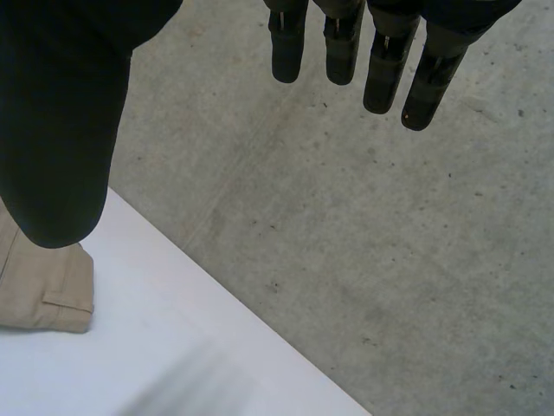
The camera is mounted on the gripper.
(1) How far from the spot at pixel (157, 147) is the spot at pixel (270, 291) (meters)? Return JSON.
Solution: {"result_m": 0.403}
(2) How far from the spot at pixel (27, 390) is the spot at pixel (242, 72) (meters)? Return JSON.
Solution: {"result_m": 0.619}
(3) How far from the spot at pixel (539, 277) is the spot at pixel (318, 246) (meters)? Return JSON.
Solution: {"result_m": 0.376}
